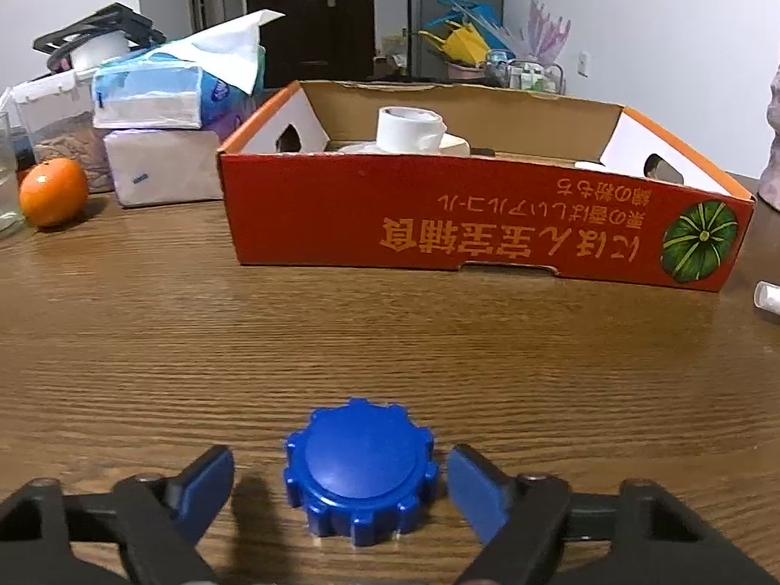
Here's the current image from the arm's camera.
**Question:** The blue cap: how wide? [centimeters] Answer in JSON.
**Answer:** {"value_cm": 5.0}

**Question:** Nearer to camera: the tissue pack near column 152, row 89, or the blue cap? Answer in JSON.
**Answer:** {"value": "blue cap"}

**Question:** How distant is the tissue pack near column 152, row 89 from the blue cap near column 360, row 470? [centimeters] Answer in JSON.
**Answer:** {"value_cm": 30.9}

